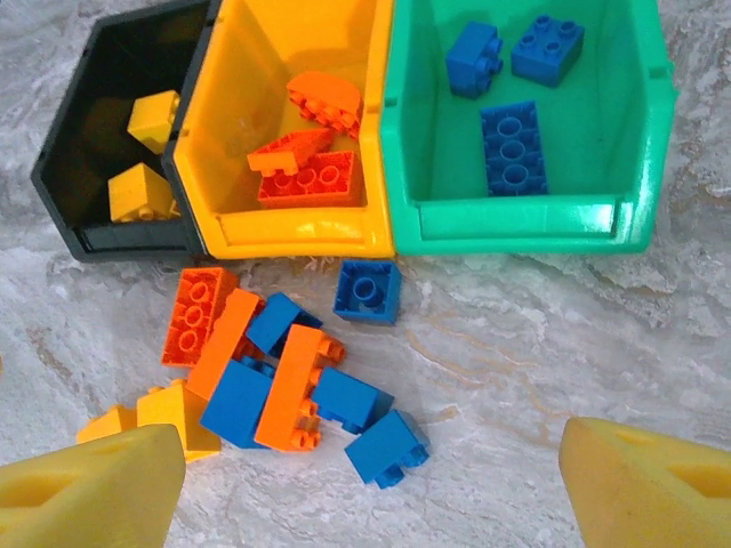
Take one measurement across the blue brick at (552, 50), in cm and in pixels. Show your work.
Real span ~ 3.7 cm
Opposite edges: (520, 40), (577, 59)
Span in the image = sqrt((577 - 520)**2 + (59 - 40)**2) = 60 px
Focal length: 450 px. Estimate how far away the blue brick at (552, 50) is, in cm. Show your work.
Depth = focal length * real span / span in the image = 450 * 3.7 / 60 = 27.8 cm
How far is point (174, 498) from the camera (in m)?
0.091
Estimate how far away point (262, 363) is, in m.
0.254
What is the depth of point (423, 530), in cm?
21.7
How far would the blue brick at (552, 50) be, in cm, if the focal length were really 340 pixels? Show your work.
Depth = focal length * real span / span in the image = 340 * 3.7 / 60 = 21.0 cm
